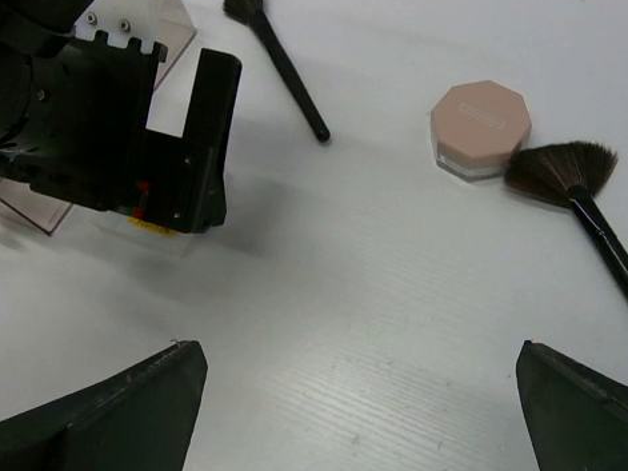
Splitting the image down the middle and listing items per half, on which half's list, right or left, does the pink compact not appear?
left
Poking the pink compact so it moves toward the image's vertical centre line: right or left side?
right
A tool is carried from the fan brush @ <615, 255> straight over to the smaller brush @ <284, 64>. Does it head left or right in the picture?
left
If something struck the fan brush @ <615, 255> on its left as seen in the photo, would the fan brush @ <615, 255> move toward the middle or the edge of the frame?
the edge
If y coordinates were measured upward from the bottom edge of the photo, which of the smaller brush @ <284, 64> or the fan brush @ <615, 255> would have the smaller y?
the fan brush
